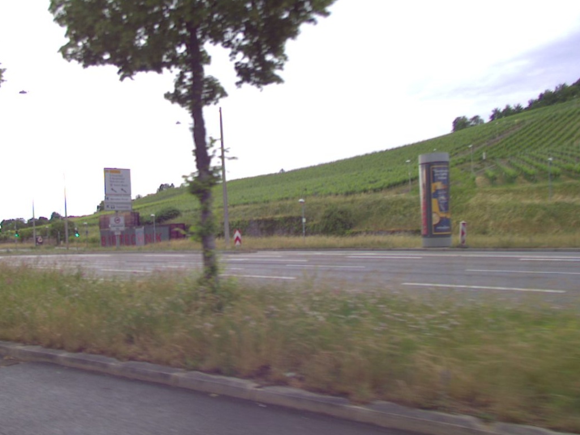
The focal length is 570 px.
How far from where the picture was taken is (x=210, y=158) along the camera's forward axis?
27.9 feet

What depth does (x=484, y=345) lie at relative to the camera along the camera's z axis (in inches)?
238

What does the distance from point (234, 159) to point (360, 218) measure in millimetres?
53251

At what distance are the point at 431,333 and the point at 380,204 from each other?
5686 cm

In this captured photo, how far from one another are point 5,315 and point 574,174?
7235cm

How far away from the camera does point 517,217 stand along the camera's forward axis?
1957 inches

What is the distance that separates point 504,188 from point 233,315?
66065 millimetres

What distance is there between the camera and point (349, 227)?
59.9 meters

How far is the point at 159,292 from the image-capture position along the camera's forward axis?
10.2 m

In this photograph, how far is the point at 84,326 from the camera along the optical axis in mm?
7613

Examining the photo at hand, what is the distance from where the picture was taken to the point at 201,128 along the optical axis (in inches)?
331

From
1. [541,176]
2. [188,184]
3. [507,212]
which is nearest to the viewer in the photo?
[188,184]

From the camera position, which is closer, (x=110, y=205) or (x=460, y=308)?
(x=460, y=308)

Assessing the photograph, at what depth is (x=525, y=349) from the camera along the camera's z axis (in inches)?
224

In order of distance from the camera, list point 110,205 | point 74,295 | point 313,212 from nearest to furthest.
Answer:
point 74,295 < point 110,205 < point 313,212

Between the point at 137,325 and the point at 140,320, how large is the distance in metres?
0.62

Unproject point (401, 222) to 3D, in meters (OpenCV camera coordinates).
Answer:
(10.20, 0.57, 56.31)

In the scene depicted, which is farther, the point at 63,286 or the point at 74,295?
the point at 63,286

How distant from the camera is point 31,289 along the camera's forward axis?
1076 cm

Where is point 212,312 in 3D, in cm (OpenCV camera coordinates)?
(-106, 125, 759)

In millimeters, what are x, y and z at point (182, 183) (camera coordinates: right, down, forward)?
(-1646, -510, 8562)

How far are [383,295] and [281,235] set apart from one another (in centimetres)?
5843

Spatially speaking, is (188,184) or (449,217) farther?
(449,217)
